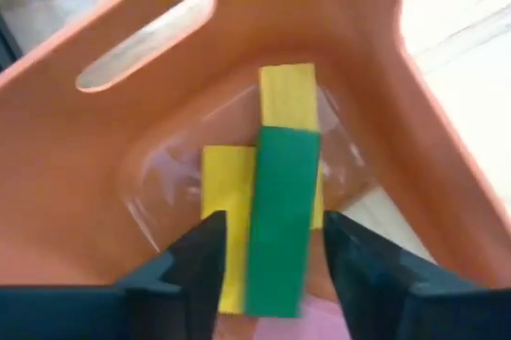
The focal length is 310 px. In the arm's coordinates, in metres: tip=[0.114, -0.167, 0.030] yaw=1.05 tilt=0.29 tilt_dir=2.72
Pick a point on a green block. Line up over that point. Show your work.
Green block: pixel (289, 146)
Going straight down, the gripper lands at: (277, 223)
Error right in the picture ≈ 0.005 m
Error up in the picture ≈ 0.028 m
Picture right, in the arm's axes = (cos(yaw), sin(yaw)) = (cos(1.05), sin(1.05)) = (0.498, 0.867)
Picture up, in the arm's axes = (-sin(yaw), cos(yaw)) = (-0.867, 0.498)
Move = error right · picture right + error up · picture up = 0.005 · (0.498, 0.867) + 0.028 · (-0.867, 0.498) = (-0.022, 0.018) m
Target = tip + move = (0.114, -0.167) + (-0.022, 0.018) = (0.092, -0.149) m
Distance to move = √((-0.022)² + 0.018²) = 0.028 m
Lined up before the move (within 0.02 m)? 0.028 ≥ 0.02, so no
